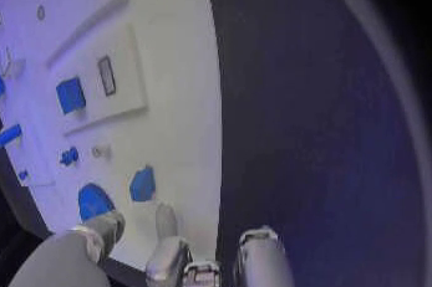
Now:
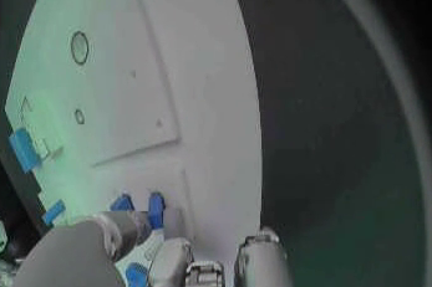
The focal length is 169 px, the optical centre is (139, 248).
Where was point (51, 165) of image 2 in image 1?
[13, 87]
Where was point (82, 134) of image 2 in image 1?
[42, 33]
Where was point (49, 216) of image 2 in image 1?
[3, 138]
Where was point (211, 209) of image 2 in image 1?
[161, 65]
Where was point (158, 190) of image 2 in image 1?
[106, 58]
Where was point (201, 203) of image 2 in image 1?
[150, 61]
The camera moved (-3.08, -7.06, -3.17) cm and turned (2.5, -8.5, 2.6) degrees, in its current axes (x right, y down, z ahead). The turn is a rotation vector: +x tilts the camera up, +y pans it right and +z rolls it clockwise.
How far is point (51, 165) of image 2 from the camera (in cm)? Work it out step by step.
Same point in image 1: (13, 87)
Lens distortion: too large to triangulate
Depth ~ 23.0 cm
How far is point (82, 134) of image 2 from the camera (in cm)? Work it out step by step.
Same point in image 1: (42, 33)
Lens distortion: too large to triangulate
Depth ~ 14.6 cm
